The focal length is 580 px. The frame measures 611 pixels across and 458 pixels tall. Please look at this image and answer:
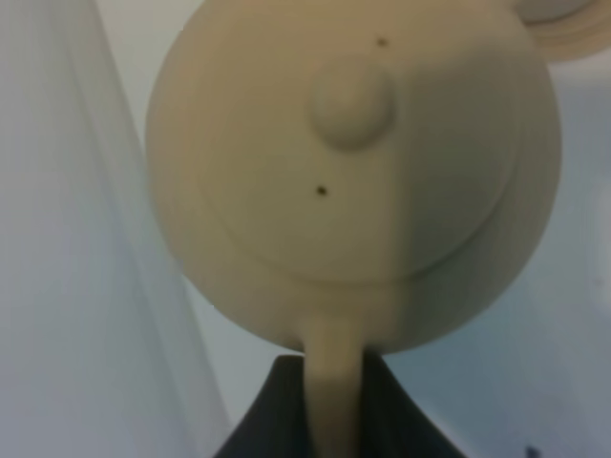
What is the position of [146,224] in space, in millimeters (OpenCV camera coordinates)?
(-90, -1, 332)

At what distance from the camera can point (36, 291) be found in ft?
1.06

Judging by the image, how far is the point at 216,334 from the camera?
0.32 meters

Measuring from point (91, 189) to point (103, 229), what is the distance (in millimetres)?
24

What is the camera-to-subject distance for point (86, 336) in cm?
32.9

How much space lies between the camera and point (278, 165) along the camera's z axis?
9.7cm

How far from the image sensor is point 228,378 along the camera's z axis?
319 mm

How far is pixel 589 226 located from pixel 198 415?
9.27 inches

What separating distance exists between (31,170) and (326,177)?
280mm

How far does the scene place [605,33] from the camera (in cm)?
18.4

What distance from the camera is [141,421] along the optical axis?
336 millimetres

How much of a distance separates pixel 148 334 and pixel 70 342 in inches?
1.65

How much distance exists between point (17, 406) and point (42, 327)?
43 millimetres

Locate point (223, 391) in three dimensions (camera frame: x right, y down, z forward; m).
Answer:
(-0.045, 0.091, 0.322)

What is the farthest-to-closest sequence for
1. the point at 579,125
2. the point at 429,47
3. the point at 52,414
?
the point at 52,414
the point at 579,125
the point at 429,47

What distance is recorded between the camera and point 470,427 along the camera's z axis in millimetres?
243

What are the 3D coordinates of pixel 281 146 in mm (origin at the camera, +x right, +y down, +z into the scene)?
(-4, -14, 97)

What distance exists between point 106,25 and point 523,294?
26.4 centimetres

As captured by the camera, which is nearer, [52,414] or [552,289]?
[552,289]

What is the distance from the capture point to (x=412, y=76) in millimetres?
96

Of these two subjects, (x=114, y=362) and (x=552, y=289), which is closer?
(x=552, y=289)

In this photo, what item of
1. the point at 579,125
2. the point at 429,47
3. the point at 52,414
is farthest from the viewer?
the point at 52,414

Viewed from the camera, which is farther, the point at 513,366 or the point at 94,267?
the point at 94,267
